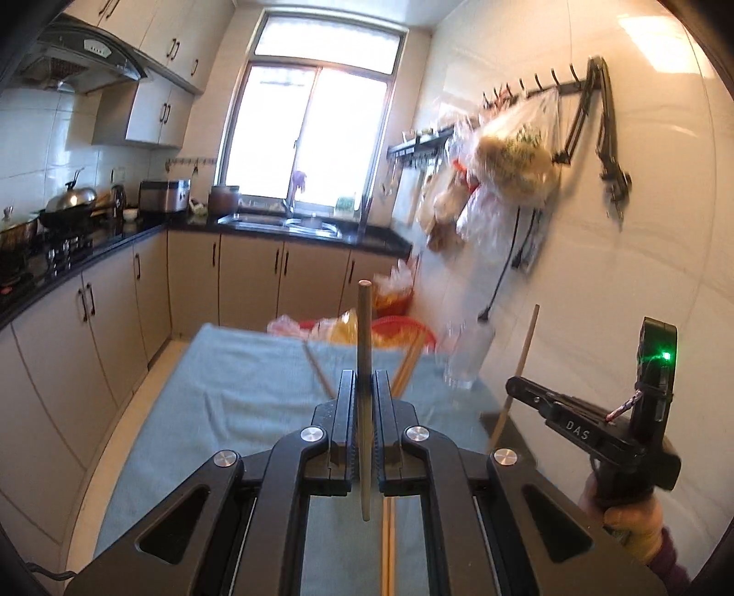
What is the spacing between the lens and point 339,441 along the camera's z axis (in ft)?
0.256

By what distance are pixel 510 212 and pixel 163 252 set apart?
1.703 metres

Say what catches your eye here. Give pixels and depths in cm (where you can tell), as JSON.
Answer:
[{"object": "clear glass", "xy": [468, 353]}, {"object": "wooden chopstick", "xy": [364, 330]}, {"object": "counter", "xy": [92, 248]}, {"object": "blue cloth", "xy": [230, 394], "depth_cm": 45.1}]

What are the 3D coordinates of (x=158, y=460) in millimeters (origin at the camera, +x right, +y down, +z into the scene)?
(-295, 221, 277)

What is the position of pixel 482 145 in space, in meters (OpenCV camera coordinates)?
(0.293, -0.399, 0.576)

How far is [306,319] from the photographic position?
1685 mm

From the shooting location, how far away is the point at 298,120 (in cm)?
174.2

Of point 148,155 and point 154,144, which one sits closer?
point 154,144

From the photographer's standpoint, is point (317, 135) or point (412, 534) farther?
point (317, 135)

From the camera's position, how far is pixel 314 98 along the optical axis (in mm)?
1663

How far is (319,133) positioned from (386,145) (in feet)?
1.659

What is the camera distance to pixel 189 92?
1.284 m

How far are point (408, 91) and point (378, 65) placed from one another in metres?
0.352

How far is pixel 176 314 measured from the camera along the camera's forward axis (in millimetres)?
1527

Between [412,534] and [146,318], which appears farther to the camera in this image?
[146,318]

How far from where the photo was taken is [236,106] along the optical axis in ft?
5.140

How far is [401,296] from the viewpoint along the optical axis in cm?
144.9

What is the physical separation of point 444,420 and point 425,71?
229.8 cm
